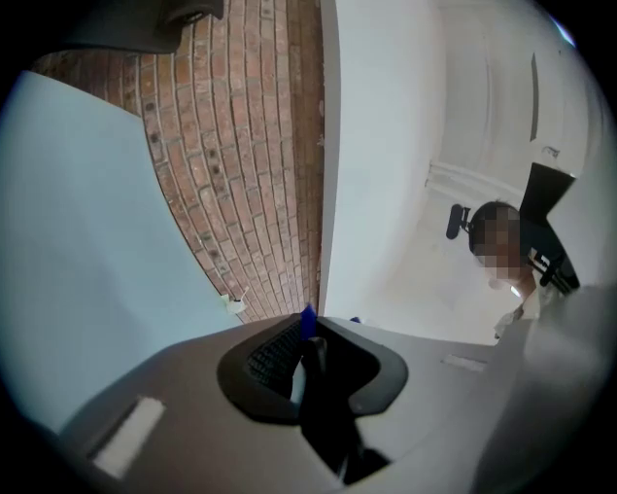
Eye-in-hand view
Checking: how far is pixel 289,288 from my camera right now? 1027 mm
How far back from the lens is pixel 338,151? 522 mm
How far does pixel 273,138 sit from pixel 286,178? 173 mm
How far apart are pixel 289,288 and pixel 213,149 in real space, point to point? 914 mm
Say how far pixel 181,283 is from pixel 338,151. 721 mm
I need to know which is nearer the camera, pixel 286,178 or pixel 273,138. pixel 273,138
What's the range from the camera to pixel 213,149? 387 mm
